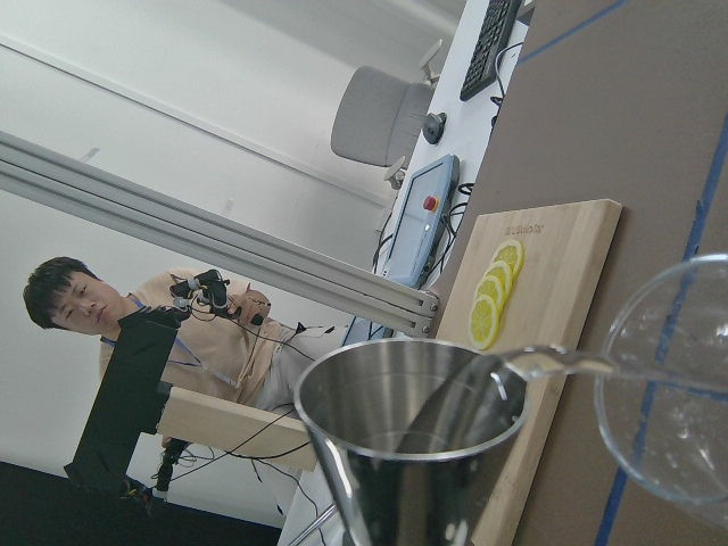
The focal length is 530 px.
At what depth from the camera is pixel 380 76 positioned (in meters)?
2.332

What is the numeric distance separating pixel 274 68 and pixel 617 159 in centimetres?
242.6

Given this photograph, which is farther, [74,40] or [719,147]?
[74,40]

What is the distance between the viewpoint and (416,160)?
1.429 meters

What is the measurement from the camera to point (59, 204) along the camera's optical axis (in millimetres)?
607

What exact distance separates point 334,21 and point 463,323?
252.1 centimetres

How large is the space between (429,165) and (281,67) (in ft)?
5.661

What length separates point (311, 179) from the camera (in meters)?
2.688

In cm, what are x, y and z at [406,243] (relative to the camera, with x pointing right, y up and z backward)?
(9.4, 7.2, -118.2)

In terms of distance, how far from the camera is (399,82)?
2.362 m

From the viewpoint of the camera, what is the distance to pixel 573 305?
45.7 centimetres

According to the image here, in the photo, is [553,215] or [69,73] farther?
[69,73]

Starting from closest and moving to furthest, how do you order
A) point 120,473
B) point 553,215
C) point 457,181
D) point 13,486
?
point 553,215
point 457,181
point 120,473
point 13,486

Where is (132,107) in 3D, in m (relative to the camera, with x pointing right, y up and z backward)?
(-1.066, 0.775, -2.429)

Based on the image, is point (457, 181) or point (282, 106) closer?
point (457, 181)

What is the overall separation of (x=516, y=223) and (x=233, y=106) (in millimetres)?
2266

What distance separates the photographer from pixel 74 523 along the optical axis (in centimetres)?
226.7

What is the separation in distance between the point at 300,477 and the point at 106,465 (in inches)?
19.16

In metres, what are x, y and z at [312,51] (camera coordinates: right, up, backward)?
(-0.266, 1.141, -2.690)

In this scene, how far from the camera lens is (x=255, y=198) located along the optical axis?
2607 mm

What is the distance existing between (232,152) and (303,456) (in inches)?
66.92

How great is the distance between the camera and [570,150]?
573 mm

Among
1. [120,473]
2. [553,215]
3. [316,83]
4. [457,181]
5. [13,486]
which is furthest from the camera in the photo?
[316,83]
